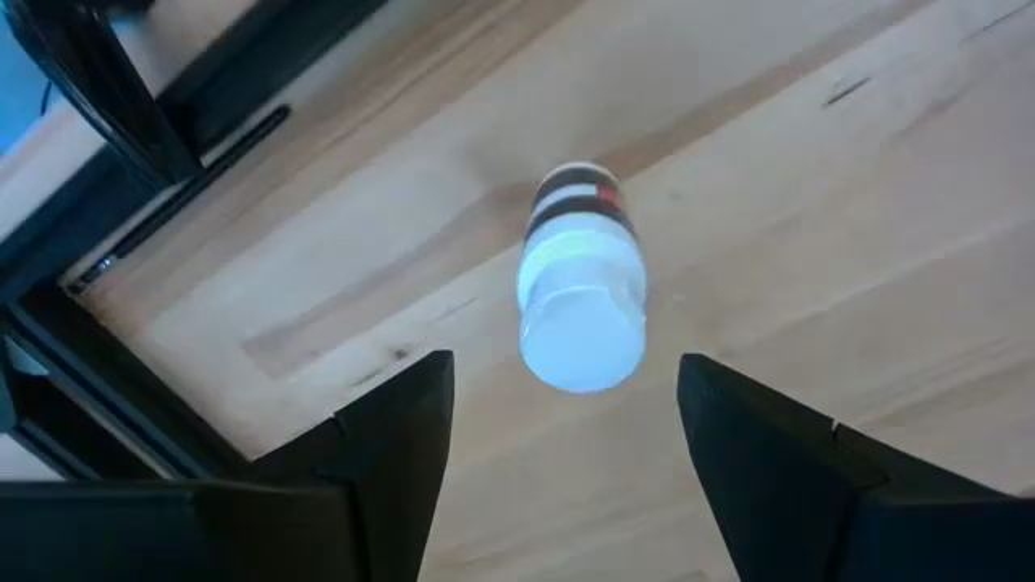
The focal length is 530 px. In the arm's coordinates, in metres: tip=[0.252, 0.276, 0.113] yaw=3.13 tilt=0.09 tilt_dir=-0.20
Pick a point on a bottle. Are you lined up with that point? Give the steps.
Bottle: at (582, 299)
Spot straight below the gripper: (569, 375)
Error right in the picture: about 0.002 m
Error up in the picture: about 0.018 m
Picture right, in the arm's axes = (cos(yaw), sin(yaw)) = (cos(3.13), sin(3.13)) = (-1.000, 0.012)
Picture up, in the arm's axes = (-sin(yaw), cos(yaw)) = (-0.012, -1.000)
Move = error right * picture right + error up * picture up = 0.002 * (-1.000, 0.012) + 0.018 * (-0.012, -1.000) = (-0.002, -0.018) m
Goal = tip + move = (0.252, 0.276) + (-0.002, -0.018) = (0.250, 0.258) m
Distance to move = sqrt((-0.002)^2 + (-0.018)^2) = 0.018 m
Lined up (within 0.02 m)? 0.018 < 0.02, so yes
